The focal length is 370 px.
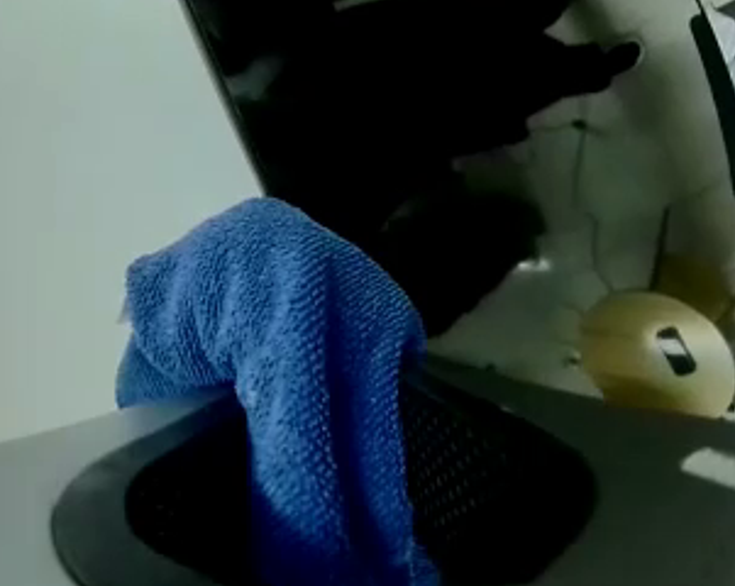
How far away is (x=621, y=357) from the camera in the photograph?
3.960ft

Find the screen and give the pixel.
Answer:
(360,59)

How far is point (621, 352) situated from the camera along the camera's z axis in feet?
3.923

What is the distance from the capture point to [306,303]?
0.084 meters

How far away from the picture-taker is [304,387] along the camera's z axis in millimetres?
78

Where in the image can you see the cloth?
(289, 377)
